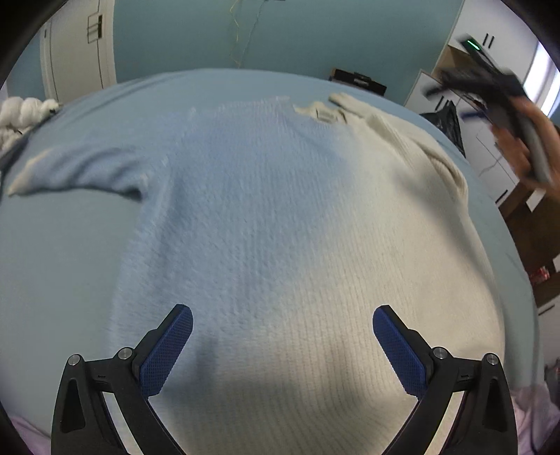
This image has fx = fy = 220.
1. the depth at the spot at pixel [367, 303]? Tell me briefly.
Close to 20.0 centimeters.
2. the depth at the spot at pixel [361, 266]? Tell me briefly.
Close to 22.2 centimeters.
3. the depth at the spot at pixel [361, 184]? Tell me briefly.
Close to 29.4 centimeters.
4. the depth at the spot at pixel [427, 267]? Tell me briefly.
Close to 24.1 centimeters.
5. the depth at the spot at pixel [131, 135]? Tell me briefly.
Close to 27.9 centimeters.
